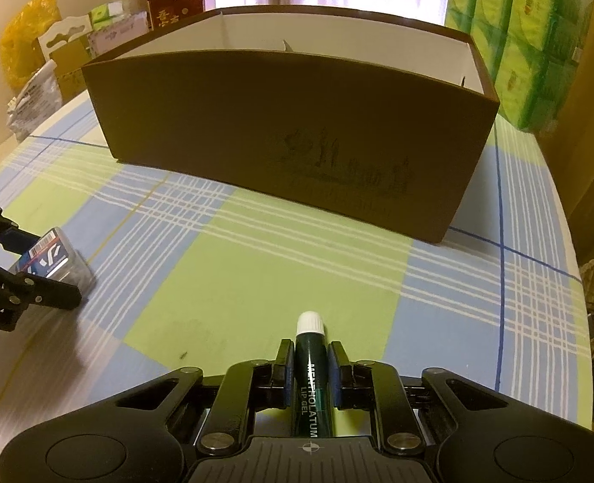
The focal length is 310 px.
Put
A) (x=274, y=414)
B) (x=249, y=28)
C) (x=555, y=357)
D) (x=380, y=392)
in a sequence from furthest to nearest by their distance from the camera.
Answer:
(x=249, y=28)
(x=555, y=357)
(x=274, y=414)
(x=380, y=392)

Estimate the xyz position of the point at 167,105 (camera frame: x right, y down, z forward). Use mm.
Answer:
(-102, -109, 220)

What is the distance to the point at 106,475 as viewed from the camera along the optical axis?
0.037 m

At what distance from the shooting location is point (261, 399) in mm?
85

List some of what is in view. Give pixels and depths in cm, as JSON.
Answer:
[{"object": "green lip gel tube", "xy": [311, 378], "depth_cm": 11.6}, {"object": "open brown cardboard box", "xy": [290, 148], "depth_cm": 21.0}]

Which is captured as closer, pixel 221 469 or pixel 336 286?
pixel 221 469

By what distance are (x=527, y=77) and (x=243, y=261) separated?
17.04 inches

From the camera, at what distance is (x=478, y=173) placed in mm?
279

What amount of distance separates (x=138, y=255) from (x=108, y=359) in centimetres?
8.2

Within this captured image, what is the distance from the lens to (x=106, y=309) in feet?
0.608

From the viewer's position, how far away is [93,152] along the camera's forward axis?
32.5cm

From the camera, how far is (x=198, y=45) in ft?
1.174

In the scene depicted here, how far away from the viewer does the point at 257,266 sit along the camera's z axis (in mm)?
208

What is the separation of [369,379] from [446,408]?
0.031m

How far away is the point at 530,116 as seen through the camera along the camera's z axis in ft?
1.096

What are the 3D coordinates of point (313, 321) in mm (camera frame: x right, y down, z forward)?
(8, 39, 152)

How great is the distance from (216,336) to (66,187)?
0.264 meters

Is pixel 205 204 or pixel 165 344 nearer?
pixel 165 344
